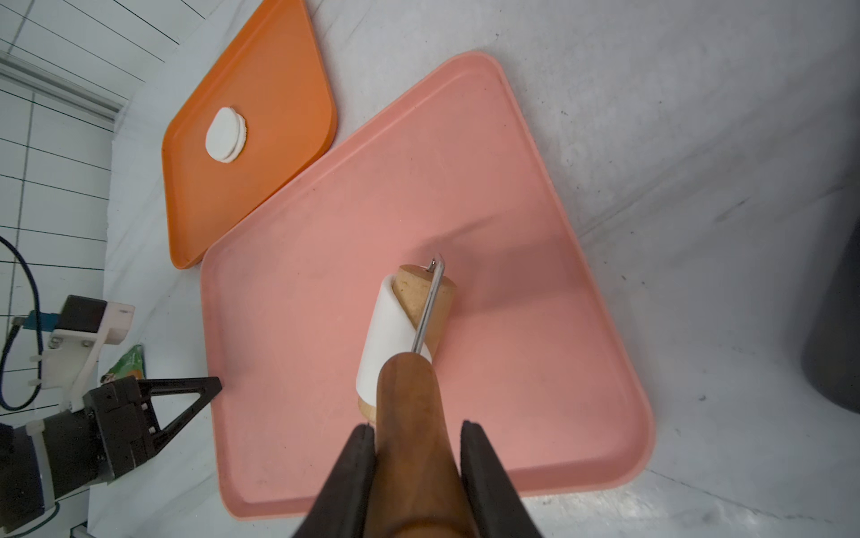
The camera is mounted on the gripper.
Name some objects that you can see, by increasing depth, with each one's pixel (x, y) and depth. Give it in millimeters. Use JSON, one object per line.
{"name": "pink tray", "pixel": [531, 352], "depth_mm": 187}
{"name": "orange tray", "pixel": [272, 73], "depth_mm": 350}
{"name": "white round disc", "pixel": [223, 134], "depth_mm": 369}

